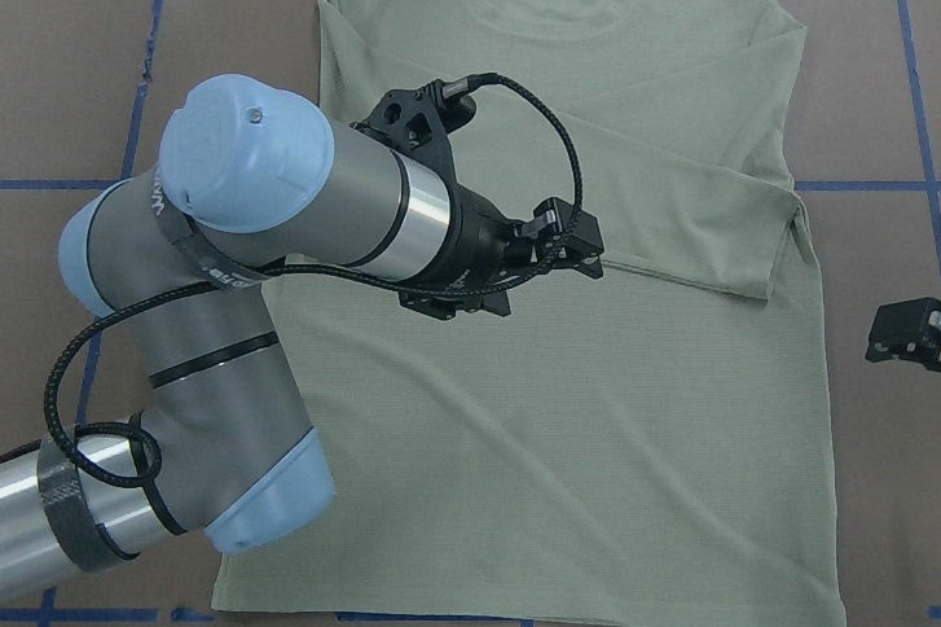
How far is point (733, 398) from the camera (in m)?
0.82
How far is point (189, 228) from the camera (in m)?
0.48
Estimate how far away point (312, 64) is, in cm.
94.1
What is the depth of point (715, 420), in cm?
81.4
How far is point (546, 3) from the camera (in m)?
0.98
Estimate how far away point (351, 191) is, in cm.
47.2
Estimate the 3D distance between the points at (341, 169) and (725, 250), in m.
0.49
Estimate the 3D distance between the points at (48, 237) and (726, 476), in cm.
67.7
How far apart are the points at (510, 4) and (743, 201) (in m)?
0.34
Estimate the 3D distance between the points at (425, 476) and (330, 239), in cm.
36.4
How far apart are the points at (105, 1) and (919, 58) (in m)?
0.87
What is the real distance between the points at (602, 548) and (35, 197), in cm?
64.5
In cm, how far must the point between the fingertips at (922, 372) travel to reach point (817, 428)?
13.4
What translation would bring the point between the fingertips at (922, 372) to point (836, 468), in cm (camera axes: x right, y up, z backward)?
-3.6, -9.3, -9.7
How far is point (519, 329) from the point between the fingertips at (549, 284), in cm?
14.4
